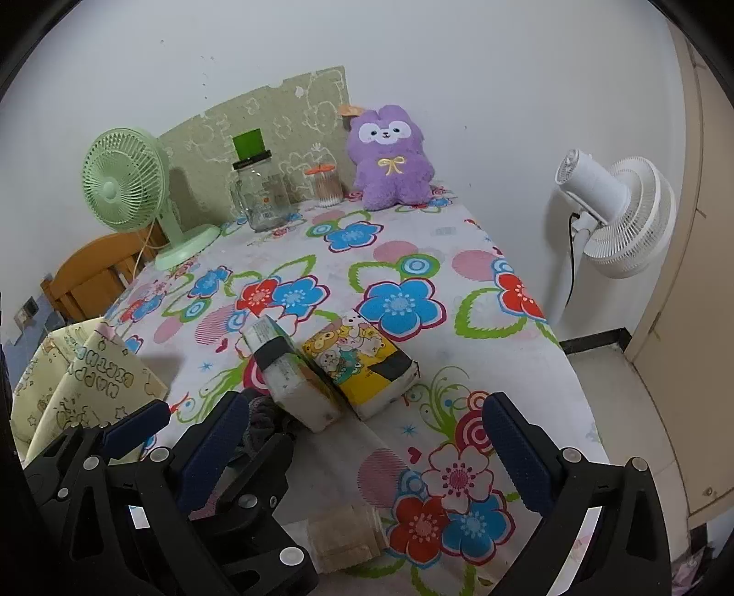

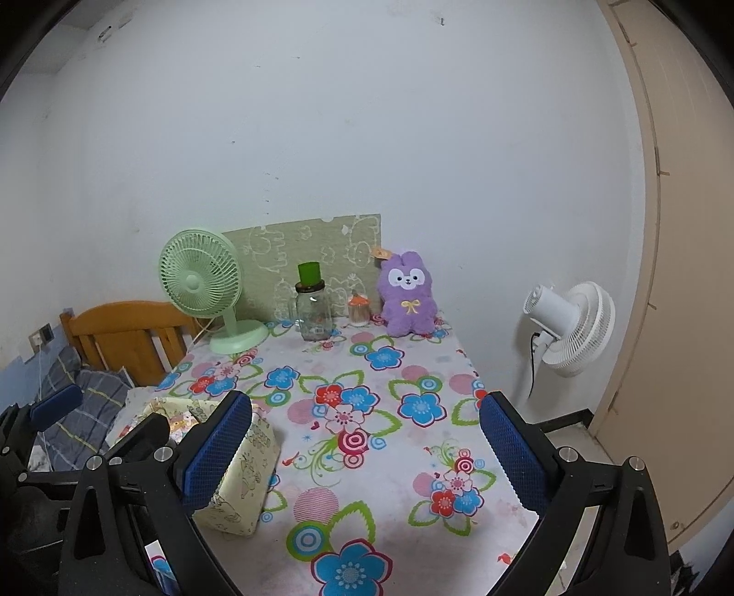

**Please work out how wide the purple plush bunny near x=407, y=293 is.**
127 mm

